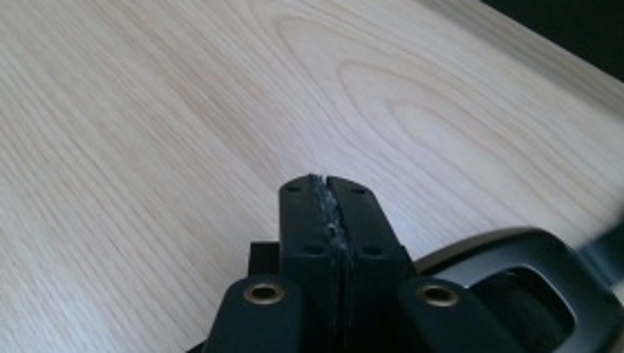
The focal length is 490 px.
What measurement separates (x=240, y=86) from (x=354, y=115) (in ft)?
0.119

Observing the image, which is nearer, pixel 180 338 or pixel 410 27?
pixel 180 338

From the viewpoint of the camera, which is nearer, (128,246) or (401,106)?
(128,246)

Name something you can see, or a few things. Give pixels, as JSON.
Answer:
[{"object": "black key", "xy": [542, 269]}]

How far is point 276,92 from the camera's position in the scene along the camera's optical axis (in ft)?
0.489

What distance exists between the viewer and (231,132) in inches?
5.52

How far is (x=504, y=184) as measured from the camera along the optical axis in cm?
13.3

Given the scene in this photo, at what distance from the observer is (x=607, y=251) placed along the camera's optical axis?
0.122m

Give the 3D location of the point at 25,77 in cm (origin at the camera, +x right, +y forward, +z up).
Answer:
(-9.2, 15.1, 3.2)

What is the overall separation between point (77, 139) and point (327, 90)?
75 mm

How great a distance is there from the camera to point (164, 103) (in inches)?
5.74

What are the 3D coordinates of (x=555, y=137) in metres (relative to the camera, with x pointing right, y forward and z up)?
(0.069, 0.142, 0.011)

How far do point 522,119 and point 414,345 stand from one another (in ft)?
0.331

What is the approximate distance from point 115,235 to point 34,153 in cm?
3.9

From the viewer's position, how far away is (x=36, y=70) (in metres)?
0.153

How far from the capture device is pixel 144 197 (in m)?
0.128

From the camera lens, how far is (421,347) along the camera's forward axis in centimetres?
6.3
